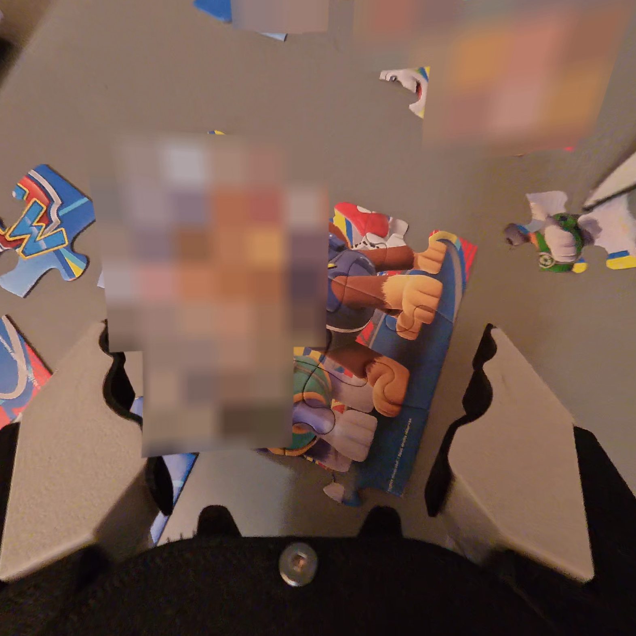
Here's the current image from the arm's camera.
What distance is the surface at (143,19) from the camera at? Measure in centimetres. Answer: It's roughly 19.6 centimetres from the lens.
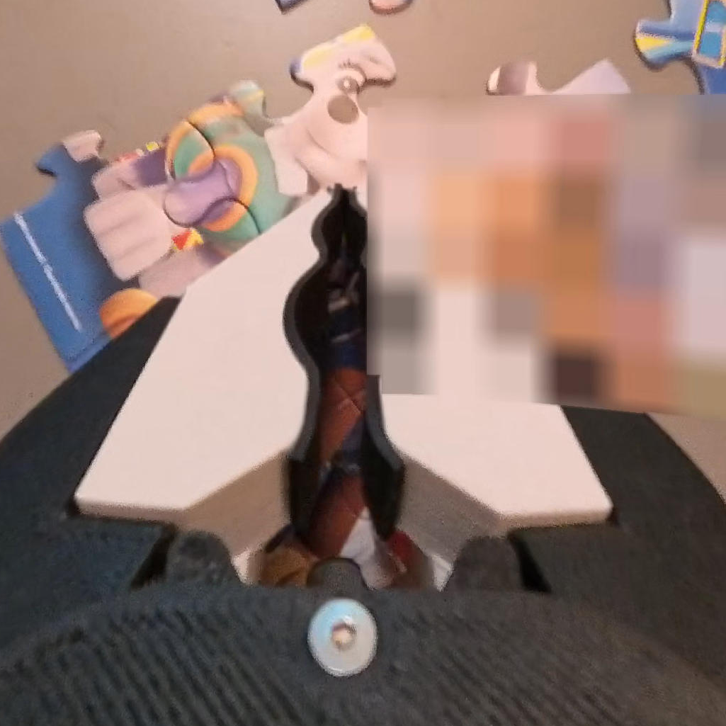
What distance is the surface at (462,7) from the camera at? Measure in centimetres. Answer: It's roughly 15.2 centimetres from the lens.
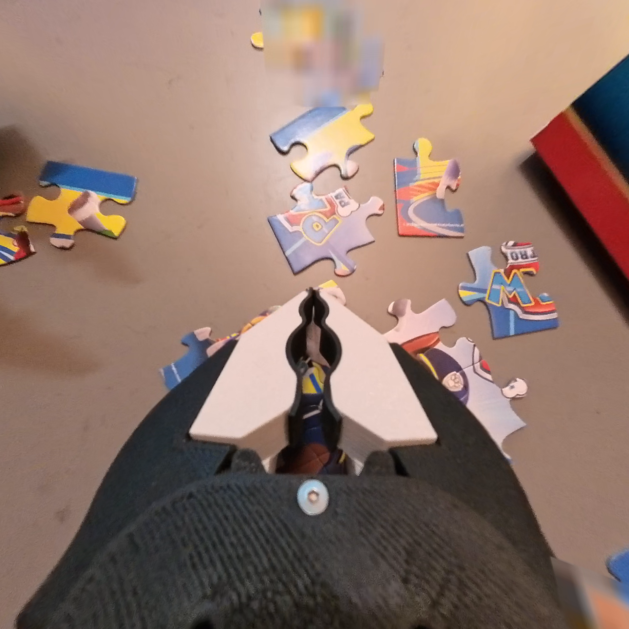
What distance is the surface at (618,512) from the camera at? Measure in centimetres. Answer: It's roughly 15.1 centimetres from the lens.
